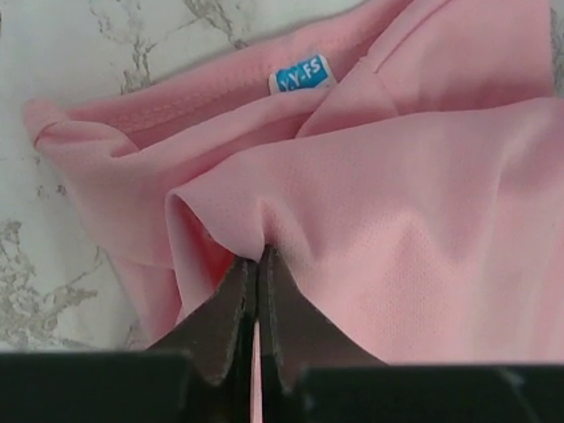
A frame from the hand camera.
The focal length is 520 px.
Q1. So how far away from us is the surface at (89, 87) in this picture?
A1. 15.9 centimeters

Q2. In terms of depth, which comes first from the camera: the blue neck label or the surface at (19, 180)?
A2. the surface at (19, 180)

